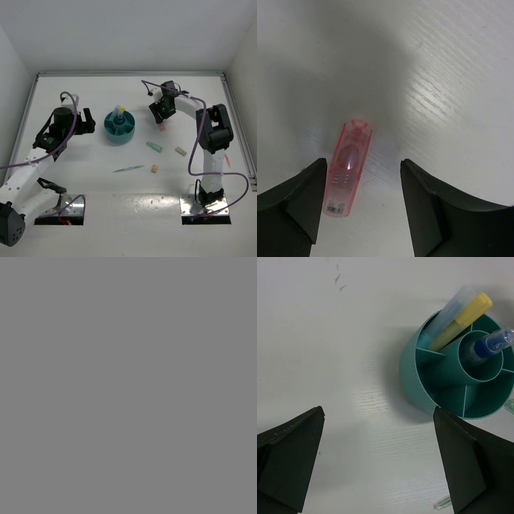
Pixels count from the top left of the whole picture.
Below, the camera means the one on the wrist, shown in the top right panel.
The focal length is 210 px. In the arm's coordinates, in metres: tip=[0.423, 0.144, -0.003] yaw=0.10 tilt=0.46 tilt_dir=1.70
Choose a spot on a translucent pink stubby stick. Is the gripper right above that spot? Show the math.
Translucent pink stubby stick: pixel (347, 171)
Spot straight below the gripper: (363, 159)
Offset right in the picture ≈ -0.011 m
Offset up in the picture ≈ -0.009 m
Picture right, in the arm's axes = (cos(yaw), sin(yaw)) = (cos(0.10), sin(0.10)) = (0.995, 0.100)
Picture up, in the arm's axes = (-sin(yaw), cos(yaw)) = (-0.100, 0.995)
Move = offset right * picture right + offset up * picture up = -0.011 * (0.995, 0.100) + (-0.009) * (-0.100, 0.995) = (-0.010, -0.010) m
Goal = tip + move = (0.423, 0.144) + (-0.010, -0.010) = (0.413, 0.134) m
Length of the move = sqrt((-0.010)^2 + (-0.010)^2) = 0.014 m
Lined up (within 0.02 m)? 0.014 < 0.02, so yes
